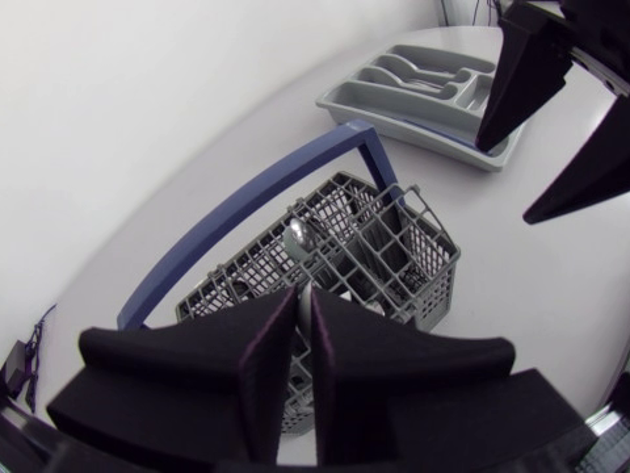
**Question:** please estimate depth for the organizer at [428, 84]
Measure in cm. Round it. Digits only.
**Answer:** 52

**Question:** Does the gap between the lens and the spot at [179, 216] exceed 30 centimetres? Return a boolean.
**Answer:** true

**Question:** How far away from the viewer does the spot at [71, 280] sit? Measure in cm. Round it. Digits only.
**Answer:** 62

**Question:** I'd like to know how much farther the spot at [120, 242] is than the spot at [88, 101] from where the camera is. Measure in cm. Round it. Digits only.
**Answer:** 15

**Question:** How far does the spot at [177, 71] lie from the point of view of this shot? Measure in cm. Round it. Digits only.
**Answer:** 57

**Question:** Say which is nearer to the lens: the spot at [267, 71] or the spot at [466, 104].
**Answer:** spot at [466, 104]

